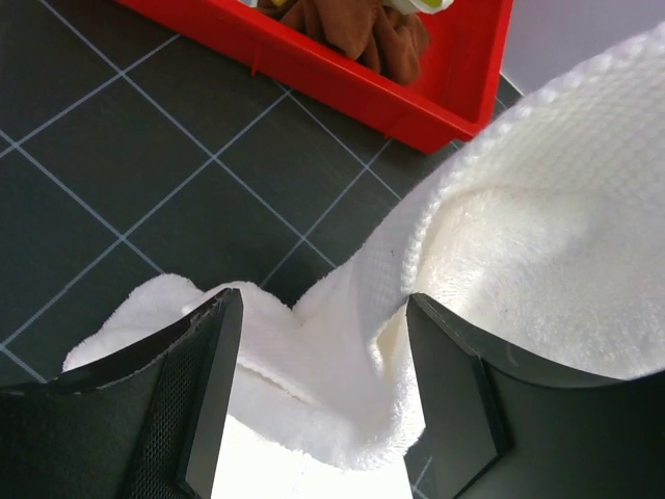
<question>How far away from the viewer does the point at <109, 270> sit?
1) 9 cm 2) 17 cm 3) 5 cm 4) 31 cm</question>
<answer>4) 31 cm</answer>
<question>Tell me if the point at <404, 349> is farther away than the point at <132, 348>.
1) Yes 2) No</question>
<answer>1) Yes</answer>
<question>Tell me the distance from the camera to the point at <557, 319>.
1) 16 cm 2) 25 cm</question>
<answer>1) 16 cm</answer>
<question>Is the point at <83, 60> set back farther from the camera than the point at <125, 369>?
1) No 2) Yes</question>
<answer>2) Yes</answer>
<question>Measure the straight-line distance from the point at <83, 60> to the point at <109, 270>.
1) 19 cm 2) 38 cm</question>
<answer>1) 19 cm</answer>
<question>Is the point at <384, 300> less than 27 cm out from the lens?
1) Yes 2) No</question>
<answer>1) Yes</answer>
